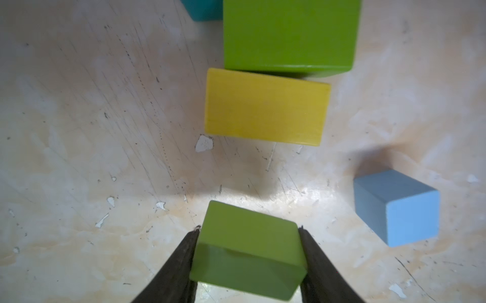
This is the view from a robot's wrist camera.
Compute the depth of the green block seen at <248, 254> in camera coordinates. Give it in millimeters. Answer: Approx. 69 millimeters.
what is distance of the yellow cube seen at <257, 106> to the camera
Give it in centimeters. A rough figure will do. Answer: Approx. 8 centimeters.
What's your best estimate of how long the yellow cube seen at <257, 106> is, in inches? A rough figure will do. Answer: Approx. 2 inches.
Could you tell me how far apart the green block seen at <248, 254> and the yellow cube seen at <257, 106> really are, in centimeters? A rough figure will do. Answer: Approx. 6 centimeters.
